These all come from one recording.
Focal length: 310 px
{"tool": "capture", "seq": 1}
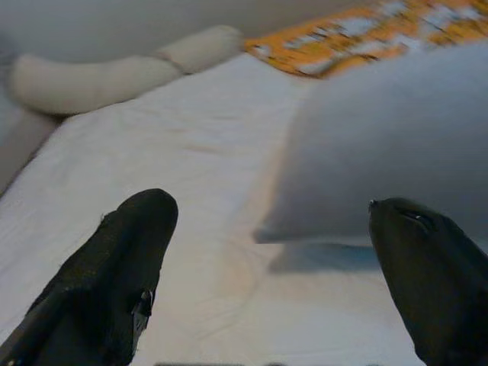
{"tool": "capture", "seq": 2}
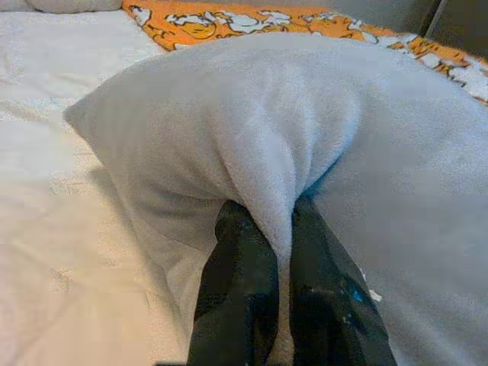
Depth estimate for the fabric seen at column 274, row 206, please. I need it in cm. 7.3
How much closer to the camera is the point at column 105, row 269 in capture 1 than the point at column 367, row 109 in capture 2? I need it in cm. 4.3
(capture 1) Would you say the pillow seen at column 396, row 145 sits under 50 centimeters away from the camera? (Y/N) Y
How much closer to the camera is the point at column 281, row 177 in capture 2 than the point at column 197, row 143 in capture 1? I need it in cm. 52.6
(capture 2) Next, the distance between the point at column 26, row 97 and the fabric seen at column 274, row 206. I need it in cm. 53.0
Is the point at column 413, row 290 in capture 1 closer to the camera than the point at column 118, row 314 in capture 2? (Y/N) Y
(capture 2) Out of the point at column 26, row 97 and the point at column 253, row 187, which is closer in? point at column 253, row 187
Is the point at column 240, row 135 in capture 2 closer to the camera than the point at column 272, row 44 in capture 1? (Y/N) Y
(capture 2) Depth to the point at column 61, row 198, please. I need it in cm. 31.0
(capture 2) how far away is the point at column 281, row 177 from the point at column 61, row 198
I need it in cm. 30.4
